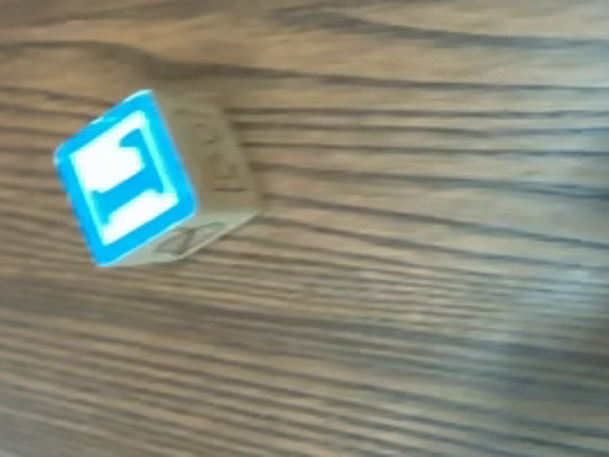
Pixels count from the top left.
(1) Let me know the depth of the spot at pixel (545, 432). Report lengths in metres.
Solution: 0.155m.
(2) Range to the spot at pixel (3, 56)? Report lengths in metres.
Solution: 0.223m.
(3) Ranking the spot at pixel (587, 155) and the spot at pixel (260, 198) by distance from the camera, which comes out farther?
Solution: The spot at pixel (260, 198).
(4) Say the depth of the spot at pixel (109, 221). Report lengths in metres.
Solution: 0.167m.
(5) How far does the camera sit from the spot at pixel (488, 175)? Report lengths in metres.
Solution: 0.159m.
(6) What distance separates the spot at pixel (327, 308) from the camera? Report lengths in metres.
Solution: 0.178m.
